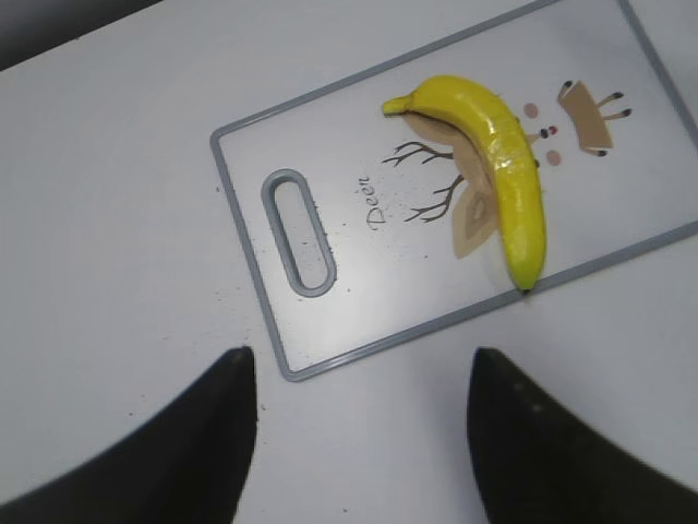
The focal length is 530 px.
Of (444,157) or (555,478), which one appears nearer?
(555,478)

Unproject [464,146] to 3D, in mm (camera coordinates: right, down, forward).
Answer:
(93, -78, 435)

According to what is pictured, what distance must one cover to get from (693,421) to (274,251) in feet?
1.101

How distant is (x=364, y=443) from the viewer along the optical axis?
0.409 metres

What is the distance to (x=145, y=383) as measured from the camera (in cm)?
43.3

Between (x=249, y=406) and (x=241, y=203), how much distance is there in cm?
34.9

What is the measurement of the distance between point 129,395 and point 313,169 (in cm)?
23.4

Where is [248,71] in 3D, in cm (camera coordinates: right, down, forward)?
(-8.9, -15.0, 47.2)

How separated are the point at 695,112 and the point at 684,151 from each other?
3.6cm

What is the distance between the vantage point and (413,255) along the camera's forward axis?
0.424 metres

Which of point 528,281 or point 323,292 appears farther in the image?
point 323,292

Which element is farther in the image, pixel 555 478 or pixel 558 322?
pixel 558 322

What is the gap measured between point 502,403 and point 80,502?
0.219 feet

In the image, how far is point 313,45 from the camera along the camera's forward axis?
18.52 inches

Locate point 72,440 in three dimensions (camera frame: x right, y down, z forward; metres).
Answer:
(-0.220, 0.156, 0.430)

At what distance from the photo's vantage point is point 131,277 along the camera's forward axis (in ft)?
1.475

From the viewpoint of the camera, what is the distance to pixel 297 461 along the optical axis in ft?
1.348

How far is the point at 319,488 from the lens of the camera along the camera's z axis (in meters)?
0.406

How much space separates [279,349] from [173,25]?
12.03 inches

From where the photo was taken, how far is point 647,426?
0.393 m

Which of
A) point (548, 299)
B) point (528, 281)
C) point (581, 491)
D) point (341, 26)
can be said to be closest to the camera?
point (581, 491)

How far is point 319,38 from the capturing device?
18.54 inches

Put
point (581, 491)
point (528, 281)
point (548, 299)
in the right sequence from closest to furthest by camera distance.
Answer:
1. point (581, 491)
2. point (528, 281)
3. point (548, 299)
